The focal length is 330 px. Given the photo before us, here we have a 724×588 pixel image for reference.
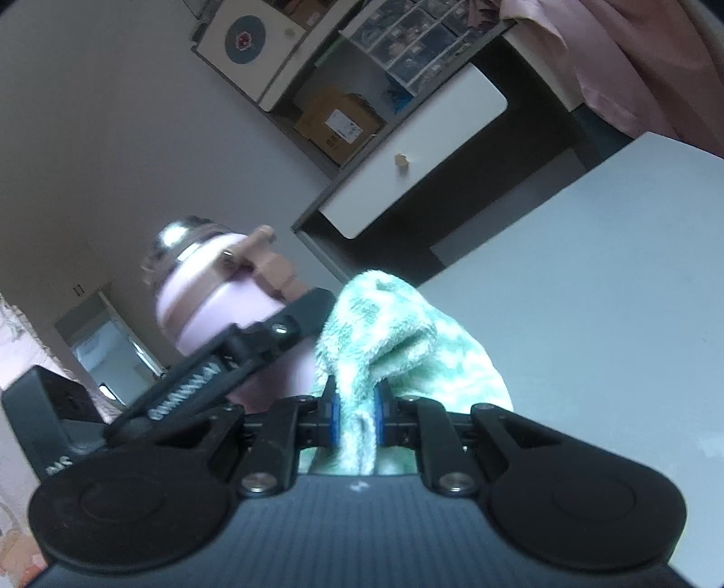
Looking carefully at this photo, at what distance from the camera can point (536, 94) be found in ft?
1.862

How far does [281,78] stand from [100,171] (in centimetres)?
228.0

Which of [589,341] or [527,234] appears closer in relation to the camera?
[589,341]

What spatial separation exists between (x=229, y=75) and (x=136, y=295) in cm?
273.7

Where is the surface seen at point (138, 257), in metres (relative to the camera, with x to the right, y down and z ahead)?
(-1.990, -0.427, 2.623)

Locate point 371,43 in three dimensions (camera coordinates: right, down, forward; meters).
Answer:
(0.059, -0.841, 0.844)

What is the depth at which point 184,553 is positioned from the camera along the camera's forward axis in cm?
3.3

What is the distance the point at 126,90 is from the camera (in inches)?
62.76

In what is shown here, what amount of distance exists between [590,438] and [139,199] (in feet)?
9.489

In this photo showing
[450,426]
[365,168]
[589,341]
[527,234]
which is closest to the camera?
[450,426]

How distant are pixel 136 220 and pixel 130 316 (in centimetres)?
160.1

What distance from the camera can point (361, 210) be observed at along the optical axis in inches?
34.19

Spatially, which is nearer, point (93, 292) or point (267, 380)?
point (267, 380)

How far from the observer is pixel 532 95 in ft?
1.878

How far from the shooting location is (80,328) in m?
3.168

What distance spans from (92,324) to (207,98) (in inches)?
135.85

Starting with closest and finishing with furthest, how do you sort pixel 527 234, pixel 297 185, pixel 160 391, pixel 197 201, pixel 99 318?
pixel 160 391 → pixel 527 234 → pixel 297 185 → pixel 197 201 → pixel 99 318

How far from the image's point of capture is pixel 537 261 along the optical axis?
0.251m

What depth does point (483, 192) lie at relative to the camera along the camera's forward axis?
122.5 centimetres

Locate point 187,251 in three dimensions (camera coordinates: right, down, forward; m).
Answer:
(-0.092, -0.028, 0.168)

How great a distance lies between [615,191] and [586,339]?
0.175 meters

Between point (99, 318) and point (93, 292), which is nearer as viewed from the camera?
point (93, 292)

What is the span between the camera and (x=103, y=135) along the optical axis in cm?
192.7
